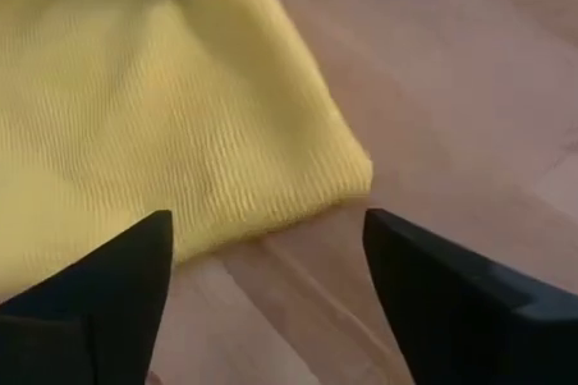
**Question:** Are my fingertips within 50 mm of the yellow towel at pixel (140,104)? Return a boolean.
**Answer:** False

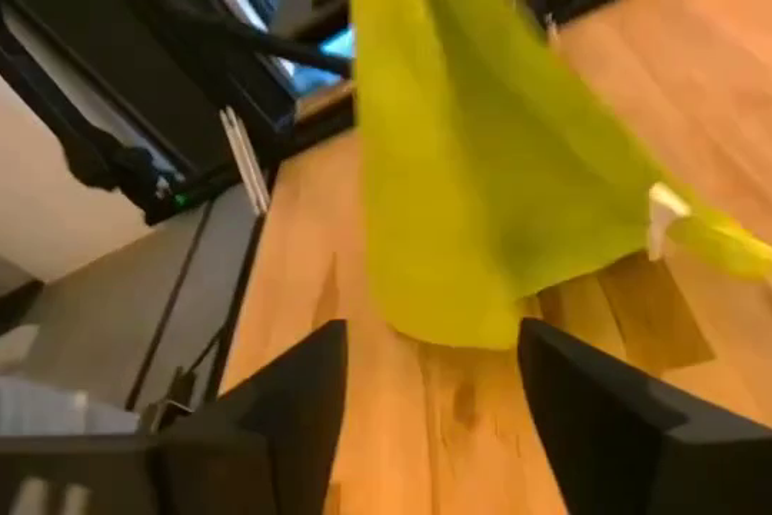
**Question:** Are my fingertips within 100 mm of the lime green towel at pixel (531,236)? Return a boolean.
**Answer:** False

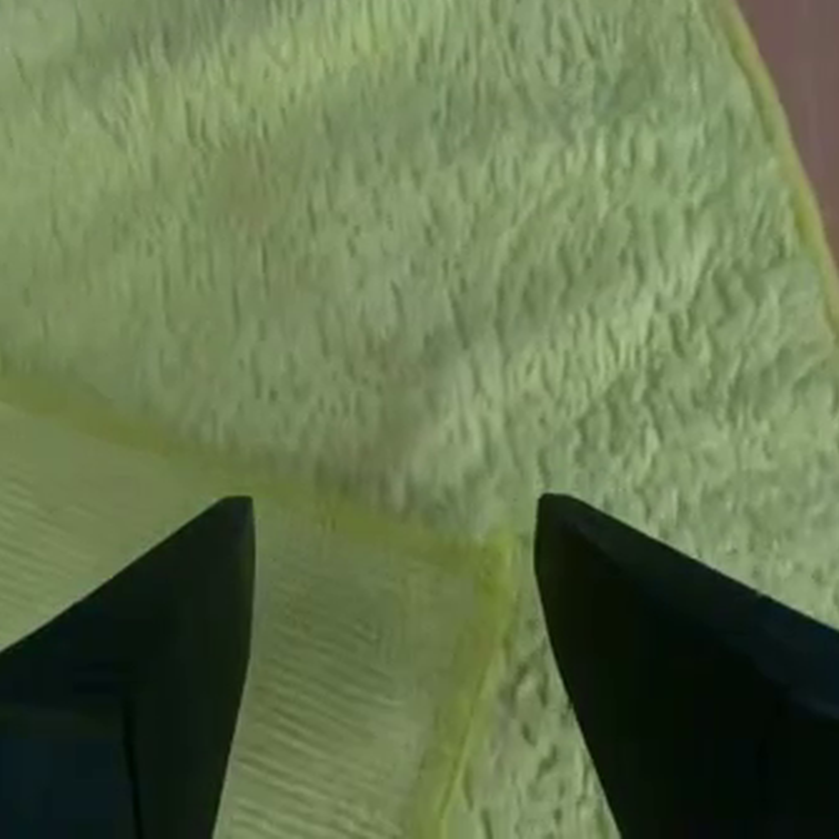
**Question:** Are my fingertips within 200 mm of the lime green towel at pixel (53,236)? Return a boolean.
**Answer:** True

